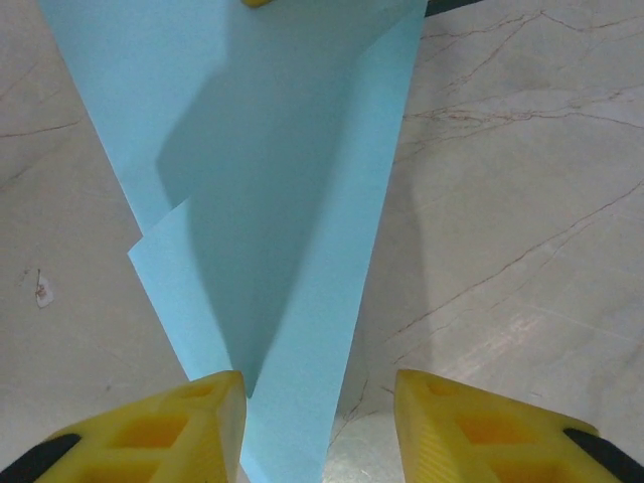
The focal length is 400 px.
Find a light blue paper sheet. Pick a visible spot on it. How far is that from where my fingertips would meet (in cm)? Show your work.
Where the fingertips would meet: at (319, 392), depth ≈ 9.3 cm
Light blue paper sheet: at (254, 267), depth ≈ 12.7 cm
Ahead = object depth - fingertip depth = 12.7 - 9.3 = 3.4 cm
Right of the fingertips ≈ -2.1 cm
Down from the fingertips ≈ -2.7 cm
Straight-line distance = √(ahead² + right² + down²) = √(3.4² + (-2.1)² + (-2.7)²) = 4.8 cm
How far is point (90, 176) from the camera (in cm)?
12.7
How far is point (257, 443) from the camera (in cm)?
12.0
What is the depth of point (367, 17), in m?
0.135
